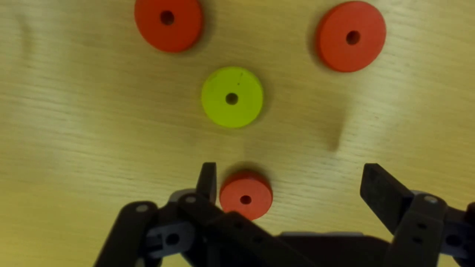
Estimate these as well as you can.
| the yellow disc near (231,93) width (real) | 3.6 cm |
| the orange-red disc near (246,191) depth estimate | 18.4 cm |
